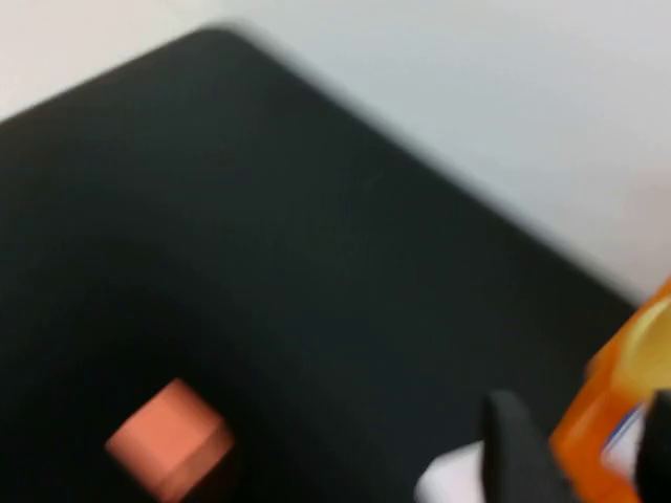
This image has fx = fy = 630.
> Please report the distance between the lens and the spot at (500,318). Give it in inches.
14.8 in.
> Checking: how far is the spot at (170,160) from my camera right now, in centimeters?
46.0 cm.
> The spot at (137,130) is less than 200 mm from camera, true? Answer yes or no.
No.
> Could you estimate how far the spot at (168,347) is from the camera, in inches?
14.7 in.
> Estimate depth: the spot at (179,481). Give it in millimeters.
327 mm.
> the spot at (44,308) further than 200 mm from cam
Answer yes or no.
Yes.
